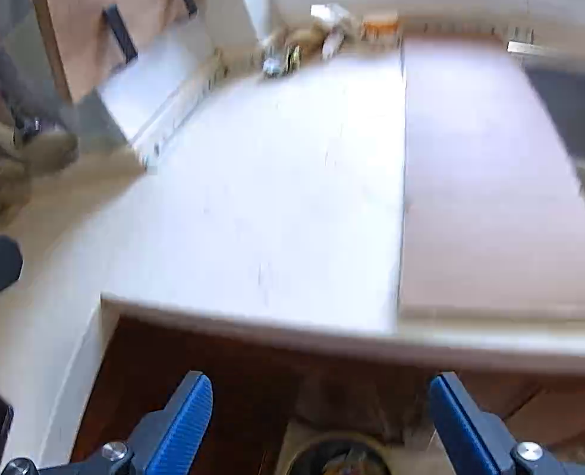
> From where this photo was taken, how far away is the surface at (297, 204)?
about 0.318 m
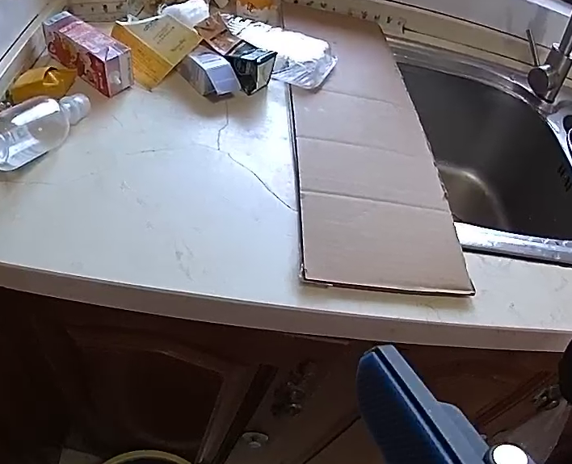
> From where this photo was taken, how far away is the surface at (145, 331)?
about 0.438 m
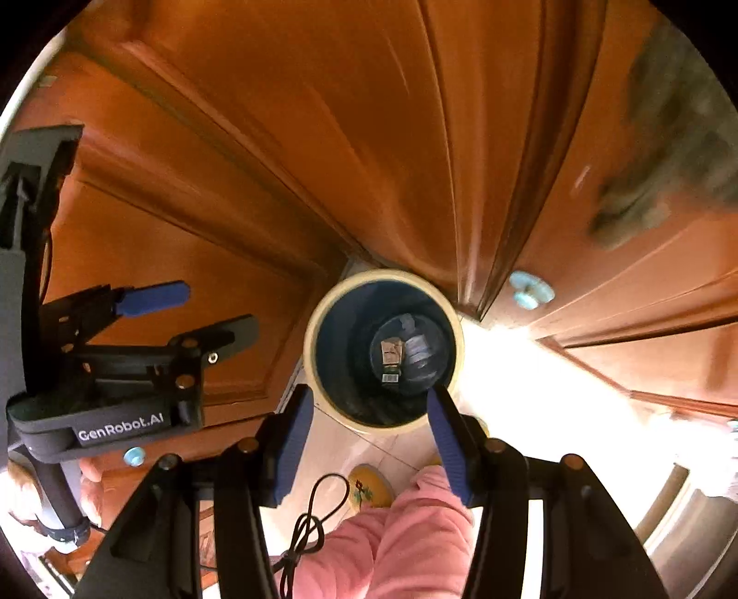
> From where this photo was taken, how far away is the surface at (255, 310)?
about 0.452 m
